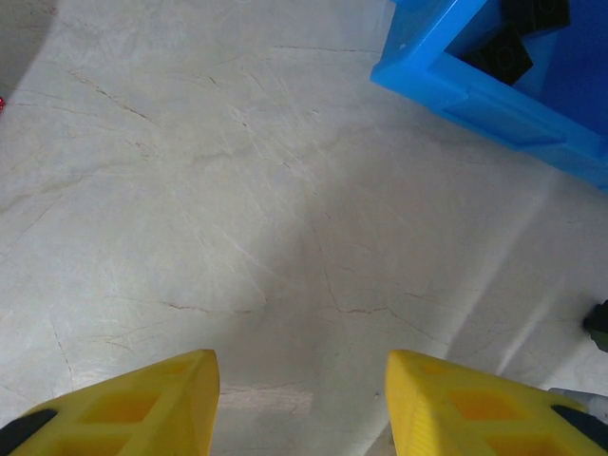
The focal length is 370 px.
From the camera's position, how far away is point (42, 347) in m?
0.185

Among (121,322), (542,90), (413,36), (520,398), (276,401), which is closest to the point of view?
(520,398)

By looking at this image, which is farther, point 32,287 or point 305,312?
point 305,312

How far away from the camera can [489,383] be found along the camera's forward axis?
0.071 metres

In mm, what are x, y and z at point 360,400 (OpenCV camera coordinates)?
(41, 114, 247)

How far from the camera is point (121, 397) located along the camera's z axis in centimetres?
7.0

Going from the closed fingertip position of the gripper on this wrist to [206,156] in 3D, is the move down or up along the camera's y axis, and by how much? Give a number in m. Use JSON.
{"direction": "up", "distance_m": 0.074}

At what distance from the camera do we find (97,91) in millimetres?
181

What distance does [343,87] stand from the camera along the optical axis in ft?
0.725

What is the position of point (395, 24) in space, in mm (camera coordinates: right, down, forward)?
(56, -119, 215)

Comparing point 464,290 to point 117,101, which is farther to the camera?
point 464,290

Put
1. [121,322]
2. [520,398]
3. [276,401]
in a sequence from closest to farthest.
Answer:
[520,398] → [121,322] → [276,401]

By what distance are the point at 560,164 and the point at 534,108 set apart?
0.063 metres

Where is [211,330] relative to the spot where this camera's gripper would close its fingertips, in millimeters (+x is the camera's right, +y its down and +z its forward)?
(-50, 22, 118)

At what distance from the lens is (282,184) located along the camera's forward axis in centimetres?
21.5

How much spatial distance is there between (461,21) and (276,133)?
10.4 centimetres

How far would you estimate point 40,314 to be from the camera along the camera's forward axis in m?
0.183

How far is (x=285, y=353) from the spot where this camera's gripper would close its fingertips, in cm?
14.0

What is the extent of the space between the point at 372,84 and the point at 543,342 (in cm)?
24.4

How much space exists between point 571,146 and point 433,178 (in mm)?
76

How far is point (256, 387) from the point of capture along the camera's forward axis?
0.731 feet

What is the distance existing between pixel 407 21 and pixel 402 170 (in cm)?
8.5

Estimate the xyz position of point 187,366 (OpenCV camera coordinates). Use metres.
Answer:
(-0.024, 0.029, 0.079)

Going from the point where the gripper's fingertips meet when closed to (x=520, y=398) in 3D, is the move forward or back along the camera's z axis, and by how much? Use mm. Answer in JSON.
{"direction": "back", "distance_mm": 27}

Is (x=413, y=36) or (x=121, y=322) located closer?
(x=413, y=36)

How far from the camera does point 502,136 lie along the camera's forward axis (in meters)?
0.224

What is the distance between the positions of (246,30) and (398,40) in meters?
0.081
